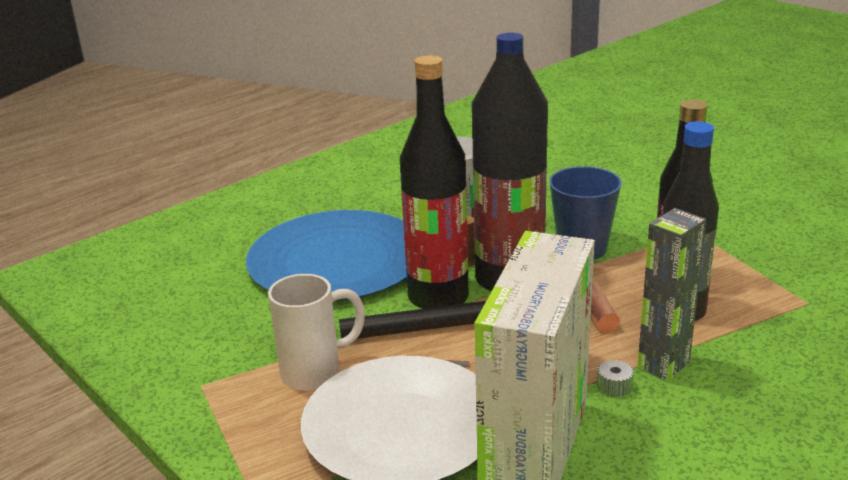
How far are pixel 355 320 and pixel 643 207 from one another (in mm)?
514

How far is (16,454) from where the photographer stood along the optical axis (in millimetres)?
2092

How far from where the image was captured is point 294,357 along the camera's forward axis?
1.001 meters

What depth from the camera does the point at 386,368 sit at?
1.022 meters

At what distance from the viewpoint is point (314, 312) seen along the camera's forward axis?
3.210ft

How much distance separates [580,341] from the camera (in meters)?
0.887

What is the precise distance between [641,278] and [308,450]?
48.7cm

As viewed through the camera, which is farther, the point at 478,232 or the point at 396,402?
the point at 478,232

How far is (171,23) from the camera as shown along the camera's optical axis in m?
4.194

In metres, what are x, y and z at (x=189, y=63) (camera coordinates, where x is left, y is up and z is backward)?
(1.050, 0.790, -4.258)

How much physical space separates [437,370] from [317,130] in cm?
271.9

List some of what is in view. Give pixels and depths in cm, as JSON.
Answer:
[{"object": "box", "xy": [670, 292], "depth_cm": 95.8}]

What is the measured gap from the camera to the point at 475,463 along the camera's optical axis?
0.913 meters

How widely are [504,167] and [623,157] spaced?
0.478 metres

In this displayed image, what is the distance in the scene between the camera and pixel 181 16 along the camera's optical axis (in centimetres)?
415.4

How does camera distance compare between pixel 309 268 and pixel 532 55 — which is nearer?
pixel 309 268

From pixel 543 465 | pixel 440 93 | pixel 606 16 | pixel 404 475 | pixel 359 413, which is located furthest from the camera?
pixel 606 16

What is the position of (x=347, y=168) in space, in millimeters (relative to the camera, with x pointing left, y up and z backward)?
(122, 114, -1516)
